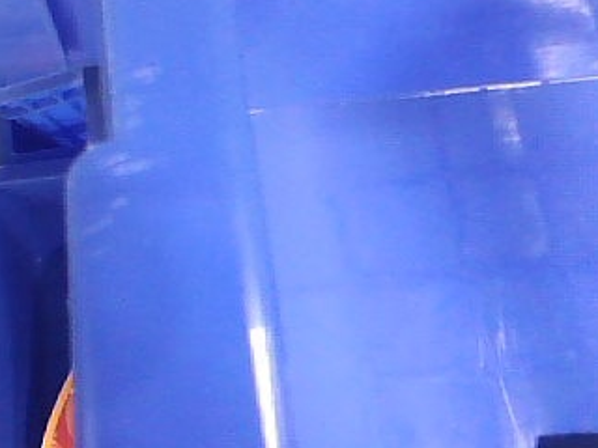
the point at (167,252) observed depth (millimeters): 107
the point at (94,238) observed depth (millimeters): 107
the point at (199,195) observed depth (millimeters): 109
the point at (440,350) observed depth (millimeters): 283
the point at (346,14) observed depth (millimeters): 265
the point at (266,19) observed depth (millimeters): 263
